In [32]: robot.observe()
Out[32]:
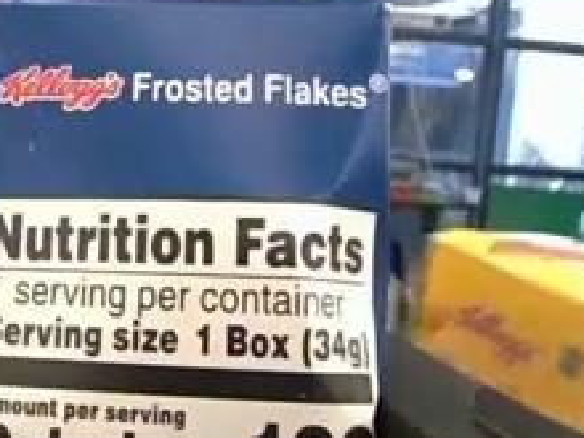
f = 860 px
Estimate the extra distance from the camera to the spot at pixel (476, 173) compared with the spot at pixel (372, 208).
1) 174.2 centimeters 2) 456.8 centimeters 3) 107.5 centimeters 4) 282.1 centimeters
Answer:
2
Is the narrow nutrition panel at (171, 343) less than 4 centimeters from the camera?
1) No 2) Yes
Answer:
1
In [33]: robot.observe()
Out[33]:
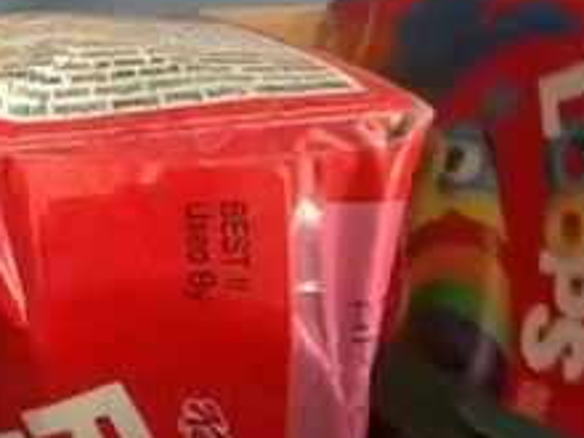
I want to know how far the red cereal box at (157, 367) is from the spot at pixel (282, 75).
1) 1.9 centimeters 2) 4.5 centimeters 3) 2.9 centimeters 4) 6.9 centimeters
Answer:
3
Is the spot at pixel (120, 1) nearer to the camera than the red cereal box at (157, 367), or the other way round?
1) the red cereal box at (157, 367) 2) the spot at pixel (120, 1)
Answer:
1
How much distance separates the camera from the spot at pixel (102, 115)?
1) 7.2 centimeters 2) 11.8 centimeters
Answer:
1
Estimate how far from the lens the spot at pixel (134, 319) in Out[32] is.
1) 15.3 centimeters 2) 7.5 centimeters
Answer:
2
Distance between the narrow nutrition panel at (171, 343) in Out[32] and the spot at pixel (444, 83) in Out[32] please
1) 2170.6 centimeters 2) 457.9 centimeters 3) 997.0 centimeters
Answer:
2
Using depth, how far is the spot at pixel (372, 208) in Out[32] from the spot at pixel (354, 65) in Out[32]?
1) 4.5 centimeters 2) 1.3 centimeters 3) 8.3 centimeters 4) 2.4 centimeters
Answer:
2
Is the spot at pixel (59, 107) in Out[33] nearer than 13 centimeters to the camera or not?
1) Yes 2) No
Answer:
1
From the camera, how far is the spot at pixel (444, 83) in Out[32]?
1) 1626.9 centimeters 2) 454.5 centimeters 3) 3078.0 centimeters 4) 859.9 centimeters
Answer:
2
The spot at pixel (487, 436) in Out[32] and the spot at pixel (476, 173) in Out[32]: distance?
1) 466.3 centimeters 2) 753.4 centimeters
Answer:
1
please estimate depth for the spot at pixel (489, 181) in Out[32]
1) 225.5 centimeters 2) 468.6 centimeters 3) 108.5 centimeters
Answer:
2
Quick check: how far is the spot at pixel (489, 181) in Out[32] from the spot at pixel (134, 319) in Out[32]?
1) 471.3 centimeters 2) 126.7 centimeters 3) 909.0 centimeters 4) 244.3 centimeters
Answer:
1
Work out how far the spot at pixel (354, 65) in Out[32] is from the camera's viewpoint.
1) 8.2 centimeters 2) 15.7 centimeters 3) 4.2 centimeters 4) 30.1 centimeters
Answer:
1
